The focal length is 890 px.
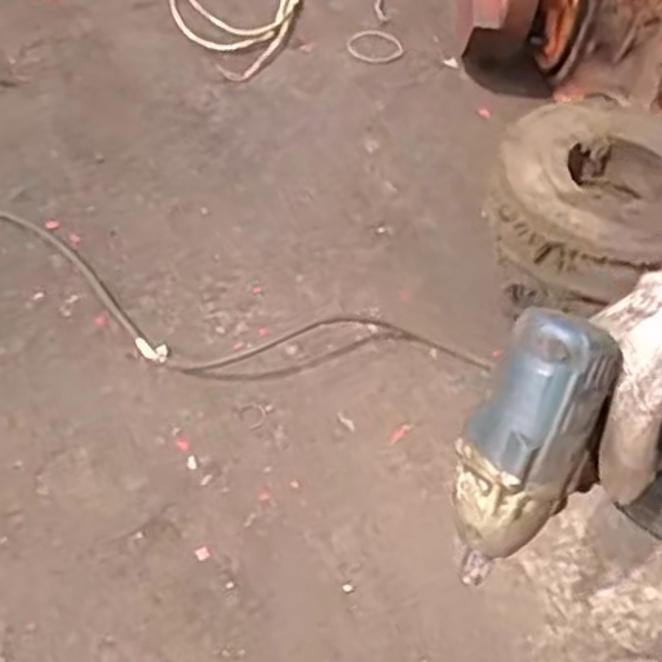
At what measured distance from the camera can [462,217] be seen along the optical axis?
1080 millimetres

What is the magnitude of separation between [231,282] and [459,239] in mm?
278

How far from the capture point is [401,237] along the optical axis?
105.2 cm

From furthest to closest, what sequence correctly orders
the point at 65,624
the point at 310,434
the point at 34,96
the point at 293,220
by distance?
the point at 34,96 > the point at 293,220 > the point at 310,434 > the point at 65,624

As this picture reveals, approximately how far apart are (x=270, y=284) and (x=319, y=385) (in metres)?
0.143

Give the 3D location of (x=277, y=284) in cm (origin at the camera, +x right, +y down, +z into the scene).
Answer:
(-5.8, -5.2, 99.1)

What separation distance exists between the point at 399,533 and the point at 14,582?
1.077 feet

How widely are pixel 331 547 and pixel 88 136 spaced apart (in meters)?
0.615

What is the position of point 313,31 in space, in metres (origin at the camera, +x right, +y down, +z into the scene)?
(-0.026, -0.431, 1.266)

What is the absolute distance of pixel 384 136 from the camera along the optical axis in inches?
44.66

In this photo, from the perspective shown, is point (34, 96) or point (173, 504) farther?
point (34, 96)

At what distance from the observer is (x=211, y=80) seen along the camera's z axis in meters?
1.204

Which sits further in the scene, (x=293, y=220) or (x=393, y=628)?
(x=293, y=220)

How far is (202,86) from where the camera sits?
119.3cm

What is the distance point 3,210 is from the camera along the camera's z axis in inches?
40.72

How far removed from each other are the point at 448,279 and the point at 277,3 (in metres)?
0.558

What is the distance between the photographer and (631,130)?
0.954 metres

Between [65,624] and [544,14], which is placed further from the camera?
[544,14]

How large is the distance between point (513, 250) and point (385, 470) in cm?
26.1

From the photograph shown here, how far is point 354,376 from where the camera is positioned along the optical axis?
3.016 feet

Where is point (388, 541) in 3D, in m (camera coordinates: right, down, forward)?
(0.052, 0.187, 0.813)

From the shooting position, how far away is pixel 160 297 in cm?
96.3

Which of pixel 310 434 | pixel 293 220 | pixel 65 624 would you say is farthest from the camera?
pixel 293 220
